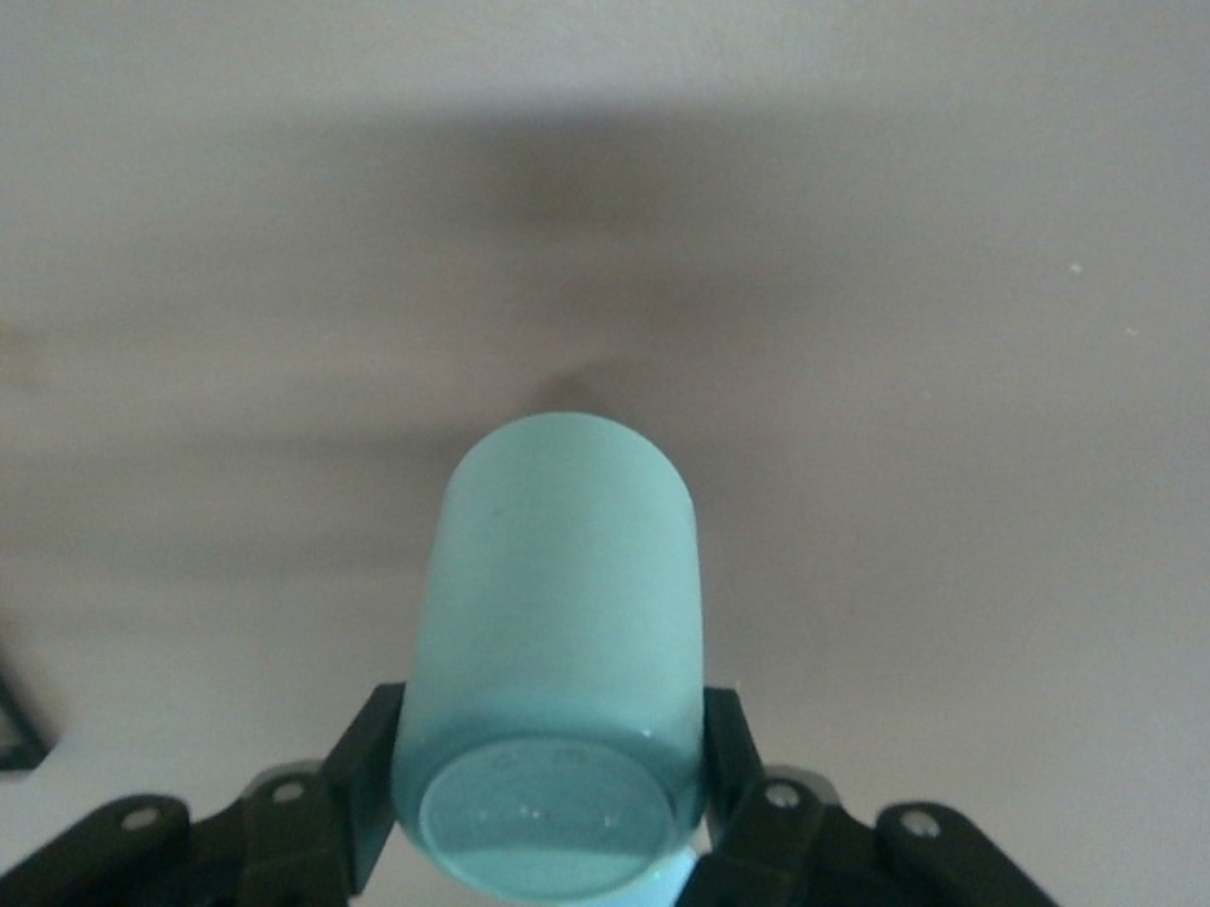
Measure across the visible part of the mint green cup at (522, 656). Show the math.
Actual size: about 5.3 cm
Edge pixels: (415, 654), (700, 660)
Apparent size = sqrt((700 - 415)^2 + (660 - 654)^2) = 285 px
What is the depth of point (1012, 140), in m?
0.21
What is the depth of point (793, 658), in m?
0.31
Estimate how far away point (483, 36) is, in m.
0.20
